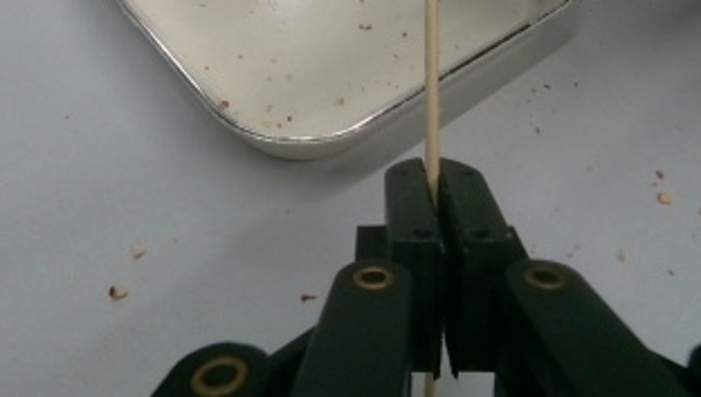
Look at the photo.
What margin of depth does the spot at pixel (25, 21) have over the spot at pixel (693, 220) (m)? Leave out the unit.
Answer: 0.025
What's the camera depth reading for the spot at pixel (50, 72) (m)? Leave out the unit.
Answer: 0.159
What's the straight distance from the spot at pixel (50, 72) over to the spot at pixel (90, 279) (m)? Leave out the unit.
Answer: 0.076
